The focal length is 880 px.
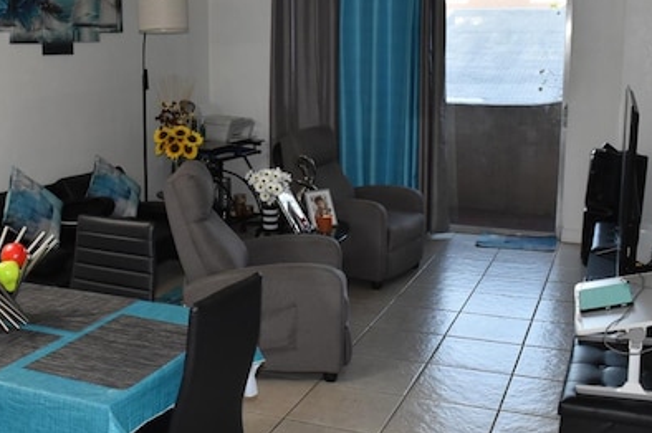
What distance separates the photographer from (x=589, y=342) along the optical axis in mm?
3664

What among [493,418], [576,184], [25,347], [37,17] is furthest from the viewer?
[576,184]

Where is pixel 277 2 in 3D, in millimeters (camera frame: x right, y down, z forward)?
(-415, -1820, 7366)

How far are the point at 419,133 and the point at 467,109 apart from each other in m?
0.62

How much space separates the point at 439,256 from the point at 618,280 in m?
3.32

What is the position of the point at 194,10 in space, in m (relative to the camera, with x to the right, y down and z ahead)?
(-1.14, -1.79, 7.49)

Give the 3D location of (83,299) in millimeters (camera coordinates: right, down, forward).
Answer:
(-880, 304, 3148)

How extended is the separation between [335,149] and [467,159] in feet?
5.65

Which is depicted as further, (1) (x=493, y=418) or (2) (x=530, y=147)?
(2) (x=530, y=147)

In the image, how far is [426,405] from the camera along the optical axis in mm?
4011

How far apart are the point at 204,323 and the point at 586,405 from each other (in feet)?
4.80

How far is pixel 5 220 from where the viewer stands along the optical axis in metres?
4.86

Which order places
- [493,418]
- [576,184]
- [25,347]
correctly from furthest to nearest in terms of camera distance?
1. [576,184]
2. [493,418]
3. [25,347]

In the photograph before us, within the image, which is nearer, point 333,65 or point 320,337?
point 320,337

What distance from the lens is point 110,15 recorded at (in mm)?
6172

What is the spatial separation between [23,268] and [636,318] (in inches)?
79.7

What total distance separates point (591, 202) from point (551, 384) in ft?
7.00

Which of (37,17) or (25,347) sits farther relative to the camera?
(37,17)

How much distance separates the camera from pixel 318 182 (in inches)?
241

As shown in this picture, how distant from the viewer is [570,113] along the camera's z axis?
22.7ft

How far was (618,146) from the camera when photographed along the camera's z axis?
22.2ft

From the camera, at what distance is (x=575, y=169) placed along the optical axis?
7.00 m

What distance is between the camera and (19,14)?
532 cm
